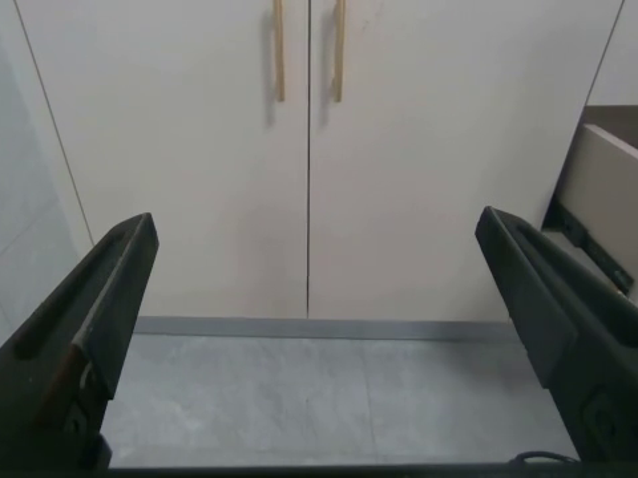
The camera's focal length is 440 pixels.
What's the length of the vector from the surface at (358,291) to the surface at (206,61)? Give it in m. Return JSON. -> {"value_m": 0.501}
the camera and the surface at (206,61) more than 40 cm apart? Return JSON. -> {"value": true}
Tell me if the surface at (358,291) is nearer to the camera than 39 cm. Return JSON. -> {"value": false}
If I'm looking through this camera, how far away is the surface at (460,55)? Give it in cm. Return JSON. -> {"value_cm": 60.6}
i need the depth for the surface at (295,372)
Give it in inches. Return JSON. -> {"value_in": 36.8}
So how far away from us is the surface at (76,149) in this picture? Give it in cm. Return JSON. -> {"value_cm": 67.9}
